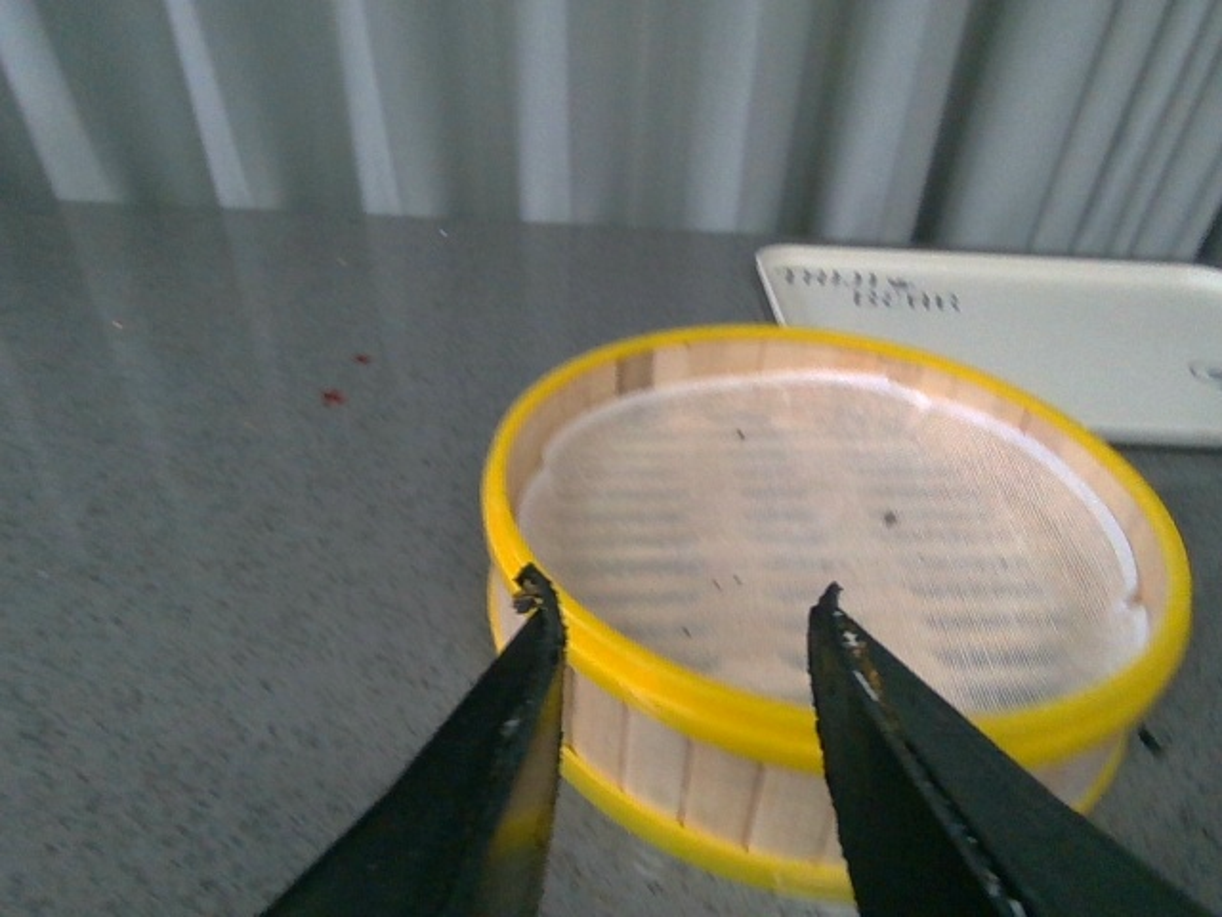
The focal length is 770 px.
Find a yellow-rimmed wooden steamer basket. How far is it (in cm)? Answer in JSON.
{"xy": [694, 476], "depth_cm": 31.5}
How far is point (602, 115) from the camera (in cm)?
65.3
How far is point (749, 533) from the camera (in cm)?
28.5
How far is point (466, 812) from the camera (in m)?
0.06
